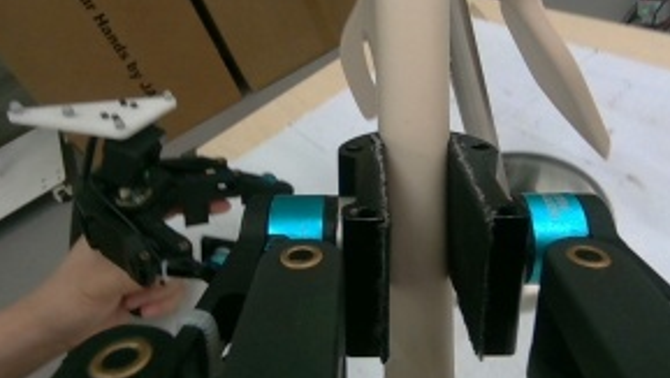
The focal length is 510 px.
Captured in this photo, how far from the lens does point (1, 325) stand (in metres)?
0.356

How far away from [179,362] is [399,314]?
5.1 cm

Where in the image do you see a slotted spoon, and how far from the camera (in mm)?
[411, 112], 86 mm

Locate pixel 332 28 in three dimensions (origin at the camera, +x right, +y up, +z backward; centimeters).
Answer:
(-0.8, 67.0, -206.9)

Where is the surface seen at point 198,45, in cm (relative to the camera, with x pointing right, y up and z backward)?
(-51.2, 54.2, -188.9)

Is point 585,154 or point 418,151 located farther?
point 585,154

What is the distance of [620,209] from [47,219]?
2.025 m

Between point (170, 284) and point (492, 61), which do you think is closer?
point (170, 284)

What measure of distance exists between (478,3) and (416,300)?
0.643 meters

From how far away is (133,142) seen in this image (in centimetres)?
33.1

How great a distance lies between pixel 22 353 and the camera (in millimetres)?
358

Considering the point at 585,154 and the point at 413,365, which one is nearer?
the point at 413,365

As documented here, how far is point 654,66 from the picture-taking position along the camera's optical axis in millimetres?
420

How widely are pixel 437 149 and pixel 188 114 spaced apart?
6.601 ft

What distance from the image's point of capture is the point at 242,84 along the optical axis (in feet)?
6.866

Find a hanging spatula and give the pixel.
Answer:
(552, 54)

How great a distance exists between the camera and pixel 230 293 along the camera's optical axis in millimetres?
72

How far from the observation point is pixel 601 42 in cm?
49.7

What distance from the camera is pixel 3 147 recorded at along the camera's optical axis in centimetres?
235.6
